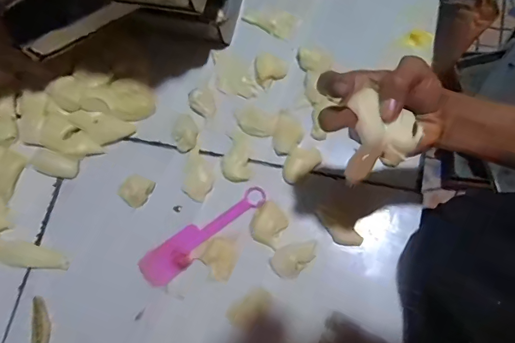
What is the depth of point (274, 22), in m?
0.564
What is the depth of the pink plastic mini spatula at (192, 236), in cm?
50.3
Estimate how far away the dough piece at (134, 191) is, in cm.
51.3
